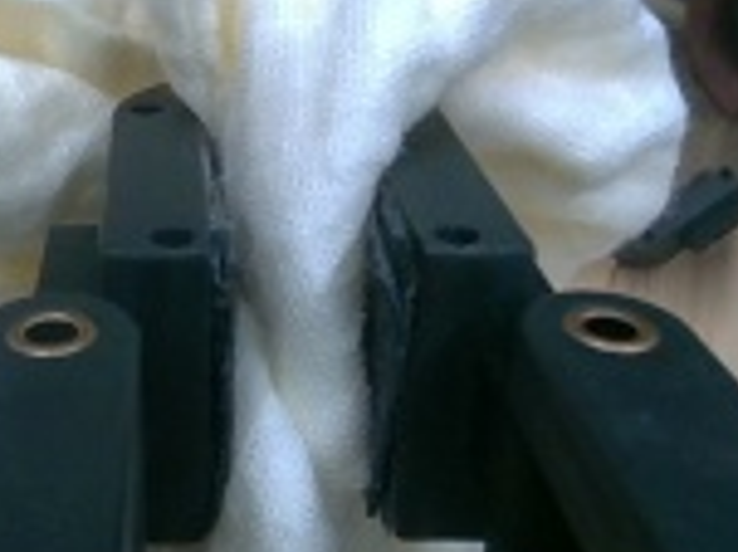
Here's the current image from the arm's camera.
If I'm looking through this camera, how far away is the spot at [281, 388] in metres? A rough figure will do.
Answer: 0.10 metres
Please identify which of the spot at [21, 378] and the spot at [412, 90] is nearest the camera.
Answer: the spot at [21, 378]
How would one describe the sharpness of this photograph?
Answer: Blurry and low in detail
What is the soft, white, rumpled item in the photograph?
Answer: A cloth
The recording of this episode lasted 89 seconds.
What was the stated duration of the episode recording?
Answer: 89 seconds
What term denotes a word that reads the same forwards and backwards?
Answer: A palindrome
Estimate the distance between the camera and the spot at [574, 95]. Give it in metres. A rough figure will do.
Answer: 0.11 metres
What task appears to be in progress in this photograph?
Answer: A gripper appears to be grasping or handling a piece of fabric.
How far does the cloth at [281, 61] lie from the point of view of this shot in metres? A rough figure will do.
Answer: 0.10 metres
